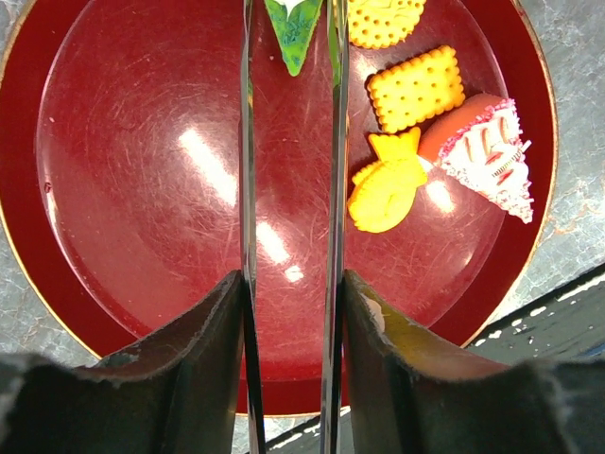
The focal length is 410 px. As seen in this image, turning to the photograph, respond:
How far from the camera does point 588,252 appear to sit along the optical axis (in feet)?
0.911

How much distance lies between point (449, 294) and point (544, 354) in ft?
0.337

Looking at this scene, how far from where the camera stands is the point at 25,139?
0.214m

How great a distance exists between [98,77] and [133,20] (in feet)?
0.114

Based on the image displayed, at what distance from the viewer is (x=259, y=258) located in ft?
0.847

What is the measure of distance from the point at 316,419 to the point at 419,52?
269 mm

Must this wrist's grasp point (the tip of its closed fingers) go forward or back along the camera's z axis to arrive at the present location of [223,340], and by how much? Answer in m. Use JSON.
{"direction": "back", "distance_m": 0.061}

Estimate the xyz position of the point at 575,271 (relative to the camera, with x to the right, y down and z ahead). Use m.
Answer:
(0.189, 0.031, 0.283)

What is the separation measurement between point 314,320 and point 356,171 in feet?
0.348

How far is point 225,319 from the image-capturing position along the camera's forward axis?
102 mm

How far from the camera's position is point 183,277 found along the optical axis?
26.0 cm

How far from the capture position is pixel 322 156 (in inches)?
9.29

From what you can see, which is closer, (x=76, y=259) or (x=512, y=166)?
(x=512, y=166)

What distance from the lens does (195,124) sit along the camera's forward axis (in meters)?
0.225

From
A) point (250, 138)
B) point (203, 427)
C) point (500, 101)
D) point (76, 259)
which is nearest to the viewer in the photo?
point (203, 427)

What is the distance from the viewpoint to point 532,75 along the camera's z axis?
8.20 inches

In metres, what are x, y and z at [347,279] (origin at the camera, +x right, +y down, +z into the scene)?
(0.014, 0.017, 0.133)

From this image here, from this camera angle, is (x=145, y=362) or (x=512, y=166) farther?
(x=512, y=166)

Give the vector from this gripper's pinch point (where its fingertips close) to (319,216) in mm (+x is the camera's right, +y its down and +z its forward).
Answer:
(14, -26, 101)

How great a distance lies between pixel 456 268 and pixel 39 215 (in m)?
0.258

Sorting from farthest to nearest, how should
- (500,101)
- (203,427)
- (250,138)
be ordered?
(250,138) > (500,101) > (203,427)

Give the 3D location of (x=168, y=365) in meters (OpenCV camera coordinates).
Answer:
(-0.022, 0.023, 0.068)

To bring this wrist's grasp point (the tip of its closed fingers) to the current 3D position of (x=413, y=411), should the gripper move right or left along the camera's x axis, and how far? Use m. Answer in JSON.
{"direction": "right", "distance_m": 0.017}

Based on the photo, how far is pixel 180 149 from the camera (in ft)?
0.754

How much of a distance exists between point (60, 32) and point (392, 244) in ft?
0.707

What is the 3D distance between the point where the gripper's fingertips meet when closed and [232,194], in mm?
107

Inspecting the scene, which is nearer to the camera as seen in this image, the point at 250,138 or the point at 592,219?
the point at 250,138
